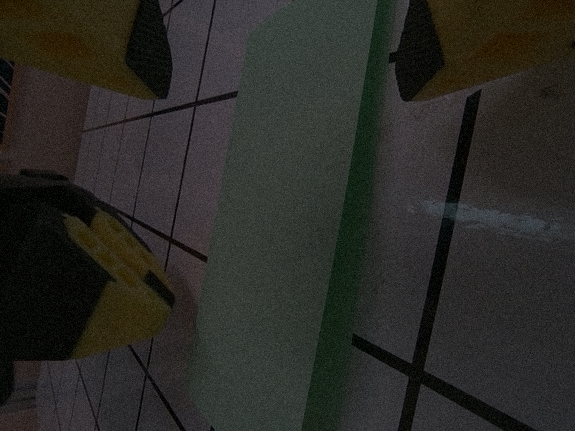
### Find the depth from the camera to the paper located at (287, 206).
about 15.1 centimeters

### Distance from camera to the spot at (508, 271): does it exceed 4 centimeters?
yes

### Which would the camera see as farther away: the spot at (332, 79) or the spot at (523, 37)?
the spot at (332, 79)

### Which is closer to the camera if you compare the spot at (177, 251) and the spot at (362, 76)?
the spot at (362, 76)

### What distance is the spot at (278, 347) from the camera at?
about 14.3 centimeters

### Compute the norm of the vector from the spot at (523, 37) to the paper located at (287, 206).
about 10.0 centimeters

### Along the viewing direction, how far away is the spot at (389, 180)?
about 12.0 centimeters

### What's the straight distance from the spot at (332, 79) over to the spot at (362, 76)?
about 1.6 centimeters

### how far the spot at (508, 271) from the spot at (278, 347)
about 8.9 centimeters

